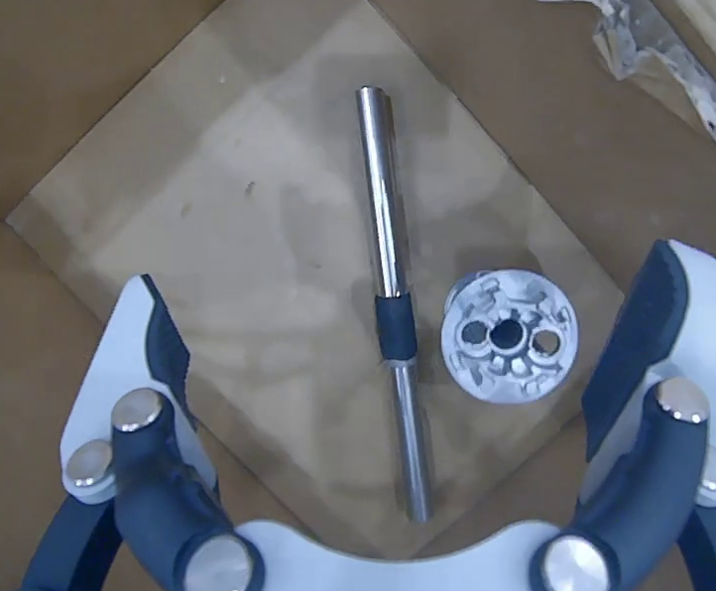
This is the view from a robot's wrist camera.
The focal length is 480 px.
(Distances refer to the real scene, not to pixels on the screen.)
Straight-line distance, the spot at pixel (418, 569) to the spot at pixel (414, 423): 202 mm.
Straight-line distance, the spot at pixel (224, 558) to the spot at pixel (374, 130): 196 mm.
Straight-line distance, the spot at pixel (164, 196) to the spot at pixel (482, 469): 220 mm.
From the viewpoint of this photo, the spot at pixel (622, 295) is 243 mm away.
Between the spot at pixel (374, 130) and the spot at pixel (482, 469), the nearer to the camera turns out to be the spot at pixel (374, 130).
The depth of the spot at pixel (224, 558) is 60 mm.
